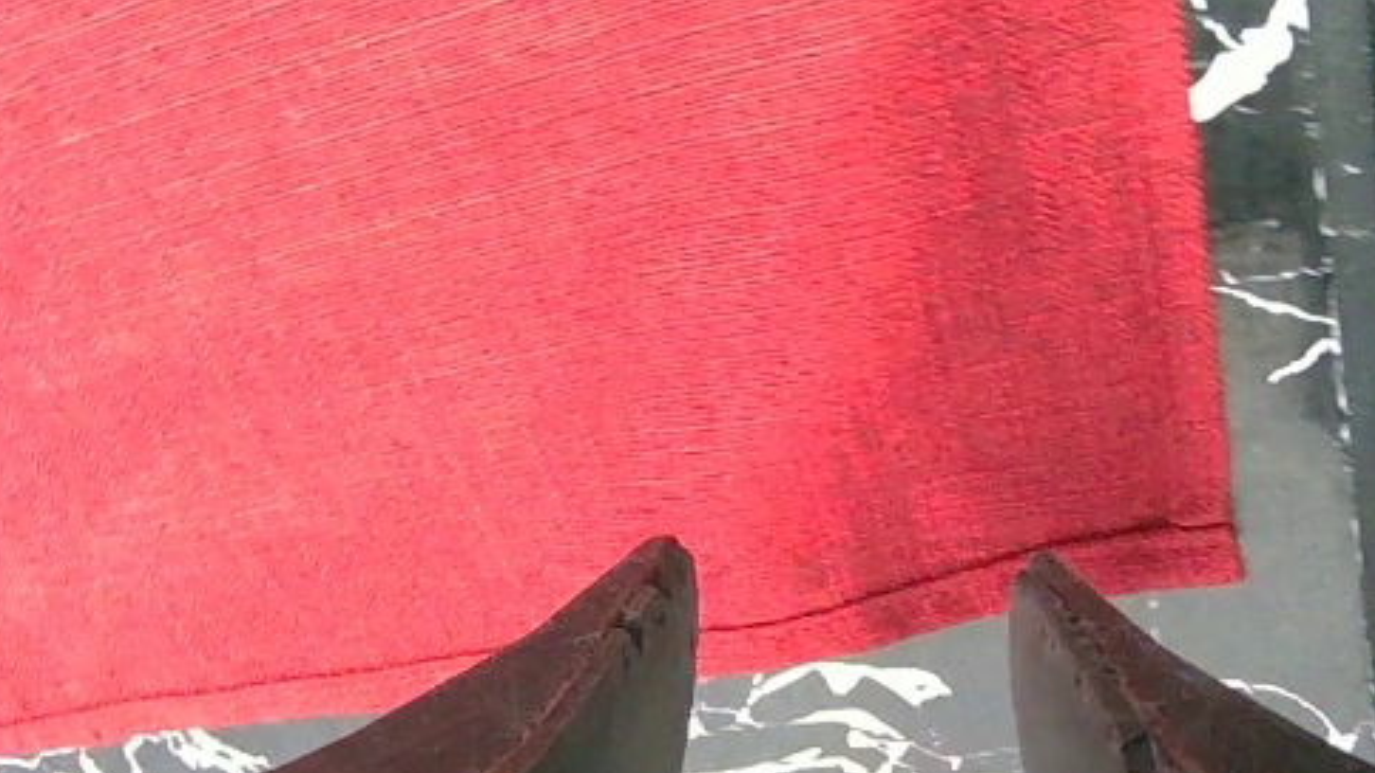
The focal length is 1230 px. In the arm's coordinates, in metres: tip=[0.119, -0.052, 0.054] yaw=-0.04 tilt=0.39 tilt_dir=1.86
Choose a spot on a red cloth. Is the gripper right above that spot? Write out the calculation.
Red cloth: at (450, 152)
Going straight down, the gripper lands at: (888, 398)
Offset right in the picture: about -0.064 m
Offset up in the picture: about 0.034 m
Picture right, in the arm's axes = (cos(yaw), sin(yaw)) = (cos(-0.04), sin(-0.04)) = (0.999, -0.040)
Picture up, in the arm's axes = (-sin(yaw), cos(yaw)) = (0.040, 0.999)
Move = offset right * picture right + offset up * picture up = -0.064 * (0.999, -0.040) + 0.034 * (0.040, 0.999) = (-0.063, 0.037) m
Goal = tip + move = (0.119, -0.052) + (-0.063, 0.037) = (0.056, -0.015) m
Distance to move = sqrt((-0.063)^2 + 0.037^2) = 0.073 m
Lined up (within 0.02 m)? 0.073 >= 0.02, so no
